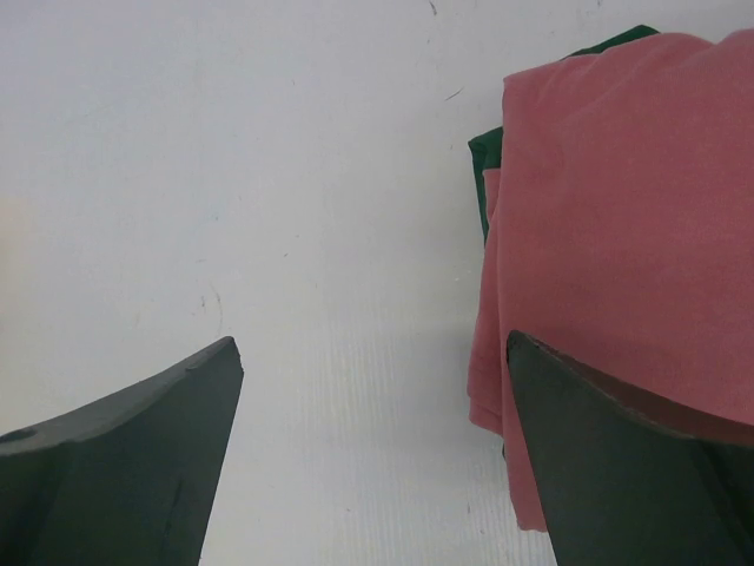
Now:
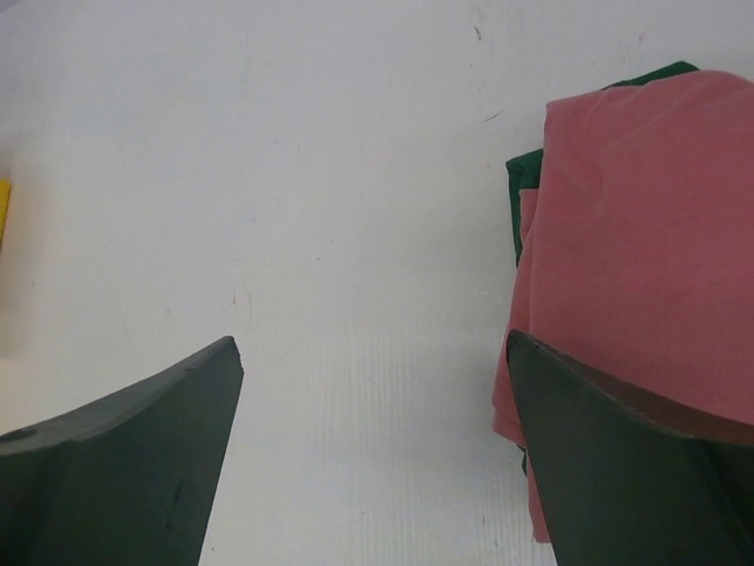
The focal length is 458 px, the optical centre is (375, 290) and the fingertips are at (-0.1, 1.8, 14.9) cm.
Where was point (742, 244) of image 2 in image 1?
[709, 214]
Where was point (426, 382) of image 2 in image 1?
[402, 373]
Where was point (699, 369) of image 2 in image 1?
[671, 347]
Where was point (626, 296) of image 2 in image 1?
[595, 275]
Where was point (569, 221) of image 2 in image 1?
[533, 199]
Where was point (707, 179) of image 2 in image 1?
[671, 148]
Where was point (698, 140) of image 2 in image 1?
[659, 107]
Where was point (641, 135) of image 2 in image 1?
[601, 105]
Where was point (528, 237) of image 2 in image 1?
[493, 219]
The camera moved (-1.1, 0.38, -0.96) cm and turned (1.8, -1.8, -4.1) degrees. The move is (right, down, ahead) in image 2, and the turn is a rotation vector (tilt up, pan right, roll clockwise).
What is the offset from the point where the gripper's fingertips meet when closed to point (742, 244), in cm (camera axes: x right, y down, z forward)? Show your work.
In image 1: (709, 214)
Lens distortion: small
With the camera's turn undone = (709, 214) rotated by (-1.8, 1.8, 4.1) degrees = (734, 252)
Shift in x = 734 - 742 = -8 px, too small to triangulate
Estimated depth ≈ 18.2 cm
Right of the camera ≈ 14.9 cm
Down from the camera ≈ -1.9 cm
Offset = (right, down, depth) - fingertips = (14.9, -1.9, 18.2) - (-0.1, 1.8, 14.9) = (15.0, -3.7, 3.3) cm
Between the fingers? no
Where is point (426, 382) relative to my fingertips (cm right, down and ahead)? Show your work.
In image 1: (402, 373)
Lens distortion: small
With the camera's turn undone = (402, 373) rotated by (-1.8, 1.8, 4.1) degrees = (410, 390)
Shift in x = 410 - 426 = -16 px
Pixels from centre = 410 - 375 = 35 px
Depth = (focal length × move right - pixels from centre × move ahead) / shift = (458 × (-1.1) - 35 × (-0.96)) / (-16) = (-503.8 - (-33.6)) / (-16) = -470.2 / (-16) = 29.4 cm
Right of the camera = (x - centre x) × depth / focal length = (426 - 375) × 29.4 / 458 = 3.3 cm
Down from the camera = (y - centre y) × depth / focal length = (382 - 290) × 29.4 / 458 = 5.9 cm
Offset = (right, down, depth) - fingertips = (3.3, 5.9, 29.4) - (-0.1, 1.8, 14.9) = (3.4, 4.1, 14.5) cm
Between the fingers? no
